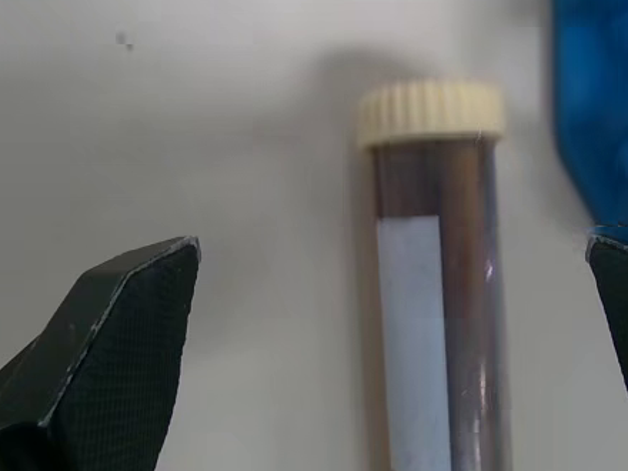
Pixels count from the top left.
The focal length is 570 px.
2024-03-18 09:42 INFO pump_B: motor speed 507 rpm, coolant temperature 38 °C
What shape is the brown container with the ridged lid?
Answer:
A long, narrow cylinder
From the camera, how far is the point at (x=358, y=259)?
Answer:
around 5.9 inches
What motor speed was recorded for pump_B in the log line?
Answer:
507 rpm
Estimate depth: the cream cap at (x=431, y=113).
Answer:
around 5.0 inches
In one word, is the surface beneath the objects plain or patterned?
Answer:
Plain
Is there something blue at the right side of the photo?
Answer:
Yes, something blue is at the upper right.
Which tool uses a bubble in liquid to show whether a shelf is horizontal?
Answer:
A spirit level
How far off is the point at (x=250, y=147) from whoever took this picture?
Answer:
around 5.7 inches
